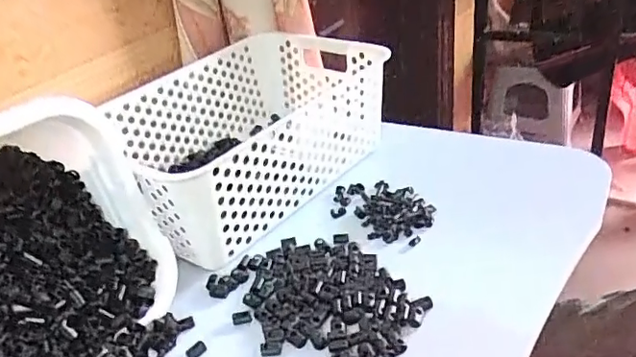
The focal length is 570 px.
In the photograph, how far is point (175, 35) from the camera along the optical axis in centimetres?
68.0

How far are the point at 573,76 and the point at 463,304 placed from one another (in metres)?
1.167

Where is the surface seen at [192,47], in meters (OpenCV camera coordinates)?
(-0.152, -0.158, 0.690)

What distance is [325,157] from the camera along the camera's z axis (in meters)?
0.575

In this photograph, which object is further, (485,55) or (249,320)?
(485,55)

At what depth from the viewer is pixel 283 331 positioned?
0.437 m

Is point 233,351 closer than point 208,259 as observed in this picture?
Yes

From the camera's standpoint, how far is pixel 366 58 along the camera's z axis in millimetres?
623

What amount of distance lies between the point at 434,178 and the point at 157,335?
15.93 inches

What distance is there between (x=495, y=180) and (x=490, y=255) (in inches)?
4.69

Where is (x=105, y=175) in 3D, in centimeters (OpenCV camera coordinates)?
(-16.4, -0.3, 44.1)

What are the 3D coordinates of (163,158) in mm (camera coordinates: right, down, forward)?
(-172, -22, 637)

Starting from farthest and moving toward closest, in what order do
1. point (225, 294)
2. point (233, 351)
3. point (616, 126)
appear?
point (616, 126) → point (225, 294) → point (233, 351)

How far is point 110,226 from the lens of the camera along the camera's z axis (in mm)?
459

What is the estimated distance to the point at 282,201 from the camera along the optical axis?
0.546m

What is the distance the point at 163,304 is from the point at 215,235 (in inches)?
2.93

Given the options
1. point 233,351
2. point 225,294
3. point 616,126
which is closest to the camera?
point 233,351

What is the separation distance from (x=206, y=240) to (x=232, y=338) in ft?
0.306

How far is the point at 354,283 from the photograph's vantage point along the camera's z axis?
18.48 inches

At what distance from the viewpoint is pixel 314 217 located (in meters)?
0.563

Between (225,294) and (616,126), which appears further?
(616,126)

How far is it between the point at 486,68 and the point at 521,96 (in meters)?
0.153

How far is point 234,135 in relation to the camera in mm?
707
